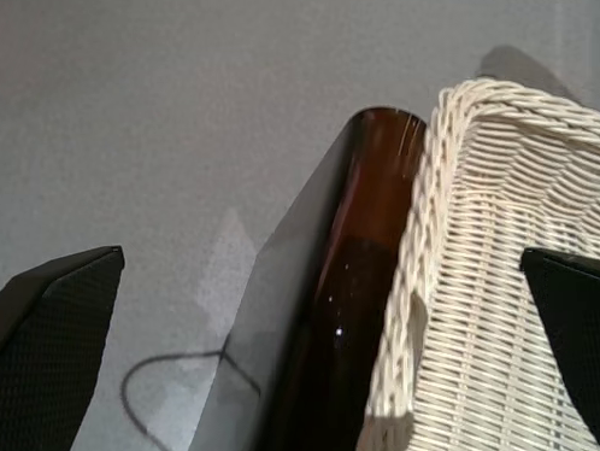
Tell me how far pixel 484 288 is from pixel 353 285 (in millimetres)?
74

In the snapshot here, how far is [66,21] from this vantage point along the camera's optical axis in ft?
2.424

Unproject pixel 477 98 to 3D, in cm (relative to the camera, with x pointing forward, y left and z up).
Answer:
(22.3, -8.2, 5.9)

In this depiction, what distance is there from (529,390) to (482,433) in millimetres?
34

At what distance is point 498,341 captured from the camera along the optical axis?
9.66 inches

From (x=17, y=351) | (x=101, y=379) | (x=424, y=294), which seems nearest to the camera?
(x=17, y=351)

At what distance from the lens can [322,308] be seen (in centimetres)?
22.7

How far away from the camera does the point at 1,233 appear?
60.0 cm

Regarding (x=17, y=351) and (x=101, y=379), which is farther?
(x=101, y=379)

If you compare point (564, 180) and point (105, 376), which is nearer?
point (564, 180)

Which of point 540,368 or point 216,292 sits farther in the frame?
point 216,292

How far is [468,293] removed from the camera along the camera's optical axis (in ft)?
0.820

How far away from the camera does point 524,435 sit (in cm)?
23.3

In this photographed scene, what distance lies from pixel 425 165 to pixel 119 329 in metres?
0.482

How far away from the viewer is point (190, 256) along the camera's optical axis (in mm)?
610

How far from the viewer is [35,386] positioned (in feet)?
0.234

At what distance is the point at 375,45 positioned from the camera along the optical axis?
75.2cm

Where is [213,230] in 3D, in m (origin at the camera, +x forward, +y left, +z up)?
(0.625, 0.115, -0.007)

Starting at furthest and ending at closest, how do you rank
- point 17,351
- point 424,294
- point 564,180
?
point 564,180 → point 424,294 → point 17,351

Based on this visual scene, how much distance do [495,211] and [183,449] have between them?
446 millimetres

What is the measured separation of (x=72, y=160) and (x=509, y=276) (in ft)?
1.949

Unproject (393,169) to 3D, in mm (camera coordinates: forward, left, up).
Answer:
(261, -51, 31)

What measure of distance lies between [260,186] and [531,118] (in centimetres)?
45.3
